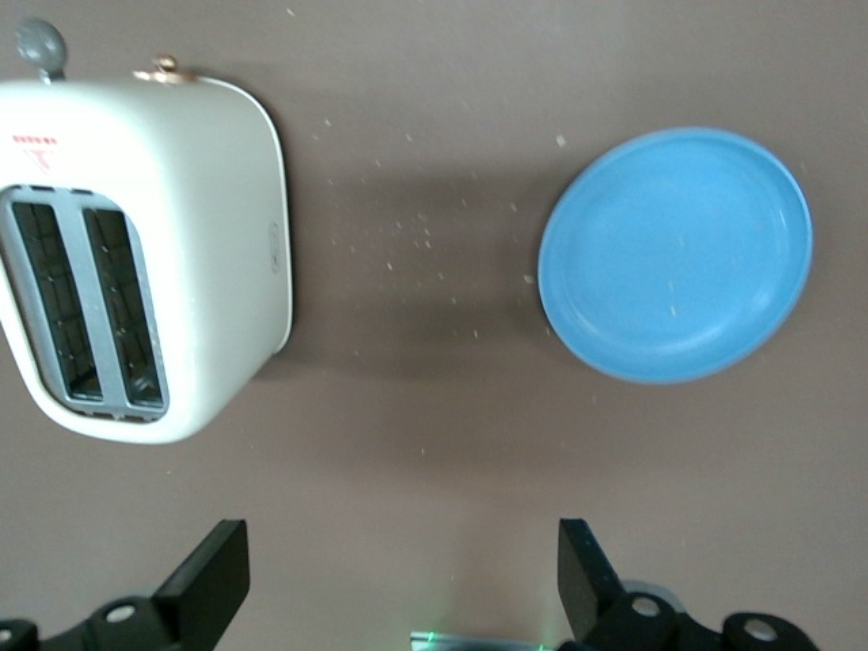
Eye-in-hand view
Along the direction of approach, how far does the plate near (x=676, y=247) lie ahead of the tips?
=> 258 mm along the approach axis.
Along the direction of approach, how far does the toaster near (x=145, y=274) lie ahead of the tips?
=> 139 mm along the approach axis.
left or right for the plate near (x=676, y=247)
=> Right, no doubt.
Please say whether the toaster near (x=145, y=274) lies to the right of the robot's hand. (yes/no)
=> No.
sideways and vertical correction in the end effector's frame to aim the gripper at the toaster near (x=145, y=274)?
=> Go 156 mm left and 83 mm up.
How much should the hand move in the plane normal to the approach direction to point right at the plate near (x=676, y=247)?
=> Shift 197 mm right and 106 mm up.
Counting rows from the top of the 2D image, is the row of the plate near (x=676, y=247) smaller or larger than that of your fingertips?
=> The row number is smaller for the plate near (x=676, y=247).
